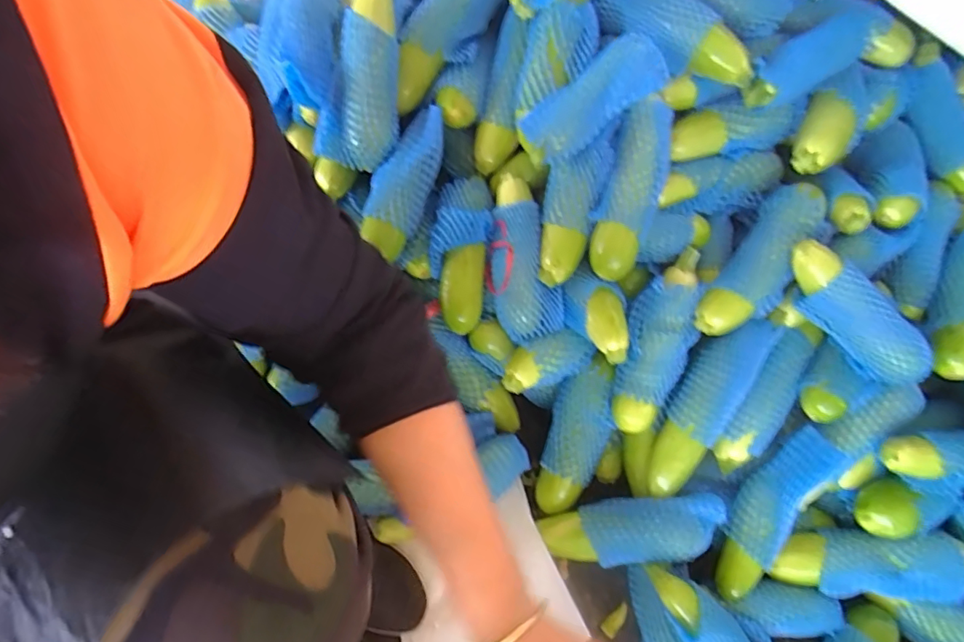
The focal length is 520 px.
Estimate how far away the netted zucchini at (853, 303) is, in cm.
59.5
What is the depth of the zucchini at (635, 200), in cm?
61.4
